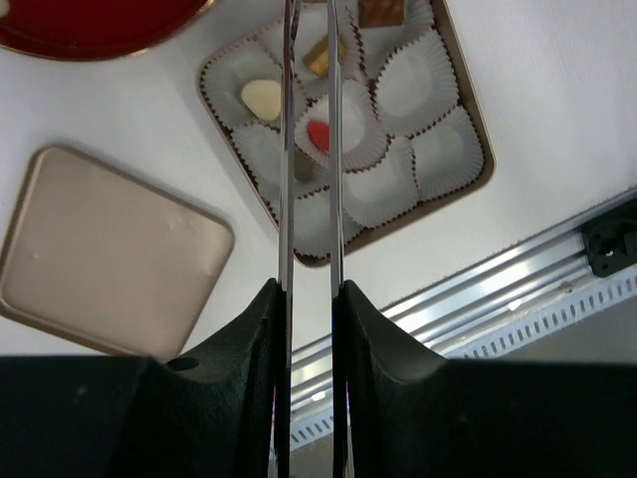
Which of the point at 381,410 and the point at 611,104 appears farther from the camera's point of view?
the point at 611,104

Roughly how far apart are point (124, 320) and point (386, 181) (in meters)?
0.299

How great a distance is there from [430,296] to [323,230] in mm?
146

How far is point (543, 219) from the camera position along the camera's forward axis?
1.306 ft

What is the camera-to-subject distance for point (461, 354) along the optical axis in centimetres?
45.3

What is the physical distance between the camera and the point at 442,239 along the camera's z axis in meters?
0.397

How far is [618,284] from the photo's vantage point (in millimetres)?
435

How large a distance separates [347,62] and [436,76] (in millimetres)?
74

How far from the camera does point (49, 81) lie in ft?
1.024

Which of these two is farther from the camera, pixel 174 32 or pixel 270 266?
pixel 270 266

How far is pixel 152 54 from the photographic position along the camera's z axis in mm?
311

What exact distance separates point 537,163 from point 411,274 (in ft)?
0.532

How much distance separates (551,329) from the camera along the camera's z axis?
451 millimetres

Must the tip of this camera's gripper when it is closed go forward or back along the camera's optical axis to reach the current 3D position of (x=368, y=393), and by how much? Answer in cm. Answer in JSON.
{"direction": "back", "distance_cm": 7.5}

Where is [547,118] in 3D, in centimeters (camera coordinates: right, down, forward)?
(21.2, -11.4, 35.8)

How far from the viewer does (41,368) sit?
34 millimetres

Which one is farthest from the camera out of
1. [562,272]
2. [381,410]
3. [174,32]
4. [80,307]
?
[562,272]

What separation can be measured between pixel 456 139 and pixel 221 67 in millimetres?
208

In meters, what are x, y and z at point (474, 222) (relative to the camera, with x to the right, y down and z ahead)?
(0.156, -0.019, 0.392)

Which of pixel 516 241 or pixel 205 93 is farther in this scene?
pixel 516 241

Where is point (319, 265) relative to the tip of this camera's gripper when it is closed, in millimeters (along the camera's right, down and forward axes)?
(4, 3, 194)

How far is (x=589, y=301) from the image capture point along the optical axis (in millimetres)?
440

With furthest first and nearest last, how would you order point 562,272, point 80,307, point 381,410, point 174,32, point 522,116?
point 562,272
point 80,307
point 522,116
point 174,32
point 381,410

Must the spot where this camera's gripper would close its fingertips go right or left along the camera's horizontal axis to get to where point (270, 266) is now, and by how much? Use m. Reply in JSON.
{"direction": "left", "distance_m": 0.046}

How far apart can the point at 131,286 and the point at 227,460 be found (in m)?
0.366

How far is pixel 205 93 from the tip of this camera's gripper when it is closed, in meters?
0.212

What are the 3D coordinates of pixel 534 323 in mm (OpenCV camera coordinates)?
(248, 94, 446)
